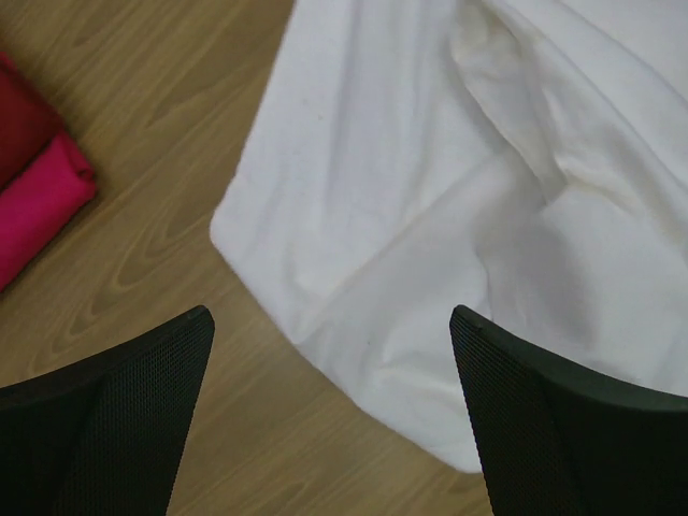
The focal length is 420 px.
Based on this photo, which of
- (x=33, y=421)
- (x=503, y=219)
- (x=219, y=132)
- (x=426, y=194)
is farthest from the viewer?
(x=219, y=132)

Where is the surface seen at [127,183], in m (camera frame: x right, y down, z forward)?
(-0.175, -0.063, 0.332)

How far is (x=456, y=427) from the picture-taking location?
29.4 cm

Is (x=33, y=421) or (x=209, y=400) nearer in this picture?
(x=33, y=421)

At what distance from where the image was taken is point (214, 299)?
32.3cm

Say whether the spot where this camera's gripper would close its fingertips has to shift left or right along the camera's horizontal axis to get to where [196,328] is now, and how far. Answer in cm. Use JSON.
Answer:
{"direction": "left", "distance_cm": 4.2}

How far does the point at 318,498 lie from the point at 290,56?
328 millimetres

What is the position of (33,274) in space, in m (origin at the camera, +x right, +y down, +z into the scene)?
(-0.263, 0.010, 0.350)

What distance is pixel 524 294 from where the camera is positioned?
264 millimetres

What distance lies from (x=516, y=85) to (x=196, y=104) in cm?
22.9

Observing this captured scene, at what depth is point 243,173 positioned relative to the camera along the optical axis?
1.031ft

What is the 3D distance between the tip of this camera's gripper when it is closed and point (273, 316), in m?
0.17

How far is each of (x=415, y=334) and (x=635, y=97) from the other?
0.18 metres

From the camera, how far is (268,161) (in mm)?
311

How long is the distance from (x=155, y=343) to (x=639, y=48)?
301 millimetres

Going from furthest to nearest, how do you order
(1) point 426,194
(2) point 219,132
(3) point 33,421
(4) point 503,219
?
(2) point 219,132
(1) point 426,194
(4) point 503,219
(3) point 33,421

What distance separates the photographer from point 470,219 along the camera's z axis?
274 mm

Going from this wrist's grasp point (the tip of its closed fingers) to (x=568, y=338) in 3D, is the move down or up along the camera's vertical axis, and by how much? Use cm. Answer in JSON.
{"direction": "down", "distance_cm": 2.3}

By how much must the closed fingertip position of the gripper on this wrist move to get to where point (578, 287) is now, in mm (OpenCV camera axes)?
(130, -6, 73)

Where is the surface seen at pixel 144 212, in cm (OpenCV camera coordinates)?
(-16.0, -4.0, 33.1)

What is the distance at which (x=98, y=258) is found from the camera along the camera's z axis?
13.35 inches

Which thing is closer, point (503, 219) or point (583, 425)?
point (583, 425)

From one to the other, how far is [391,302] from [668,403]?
229mm

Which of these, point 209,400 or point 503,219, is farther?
point 209,400

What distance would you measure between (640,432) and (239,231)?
29.3cm

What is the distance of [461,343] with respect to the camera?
0.458 feet

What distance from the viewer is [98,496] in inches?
3.28
